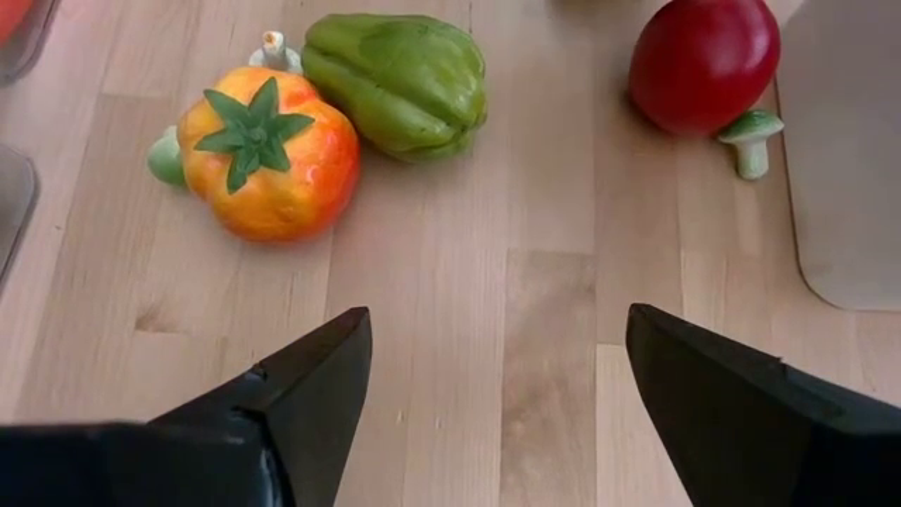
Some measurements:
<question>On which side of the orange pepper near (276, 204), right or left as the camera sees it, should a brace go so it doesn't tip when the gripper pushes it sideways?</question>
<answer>left</answer>
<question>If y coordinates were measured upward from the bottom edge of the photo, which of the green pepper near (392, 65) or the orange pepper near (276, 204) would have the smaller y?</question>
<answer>the orange pepper</answer>
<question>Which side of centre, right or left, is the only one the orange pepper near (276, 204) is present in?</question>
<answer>left</answer>
